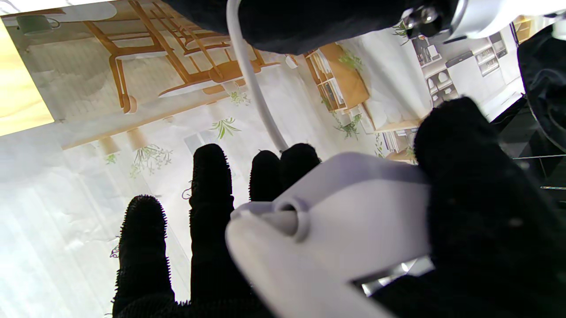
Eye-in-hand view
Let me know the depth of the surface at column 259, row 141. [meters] Roughly 0.707 m from the viewpoint.
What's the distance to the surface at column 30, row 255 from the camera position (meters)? 0.438 m, roughly.
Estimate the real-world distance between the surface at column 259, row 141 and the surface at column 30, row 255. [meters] My estimate is 0.541 m.
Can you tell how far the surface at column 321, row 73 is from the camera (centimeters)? Roughly 94.0 cm from the viewpoint.
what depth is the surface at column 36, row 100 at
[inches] 8.7 in from the camera.
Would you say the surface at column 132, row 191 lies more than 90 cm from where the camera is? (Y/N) N
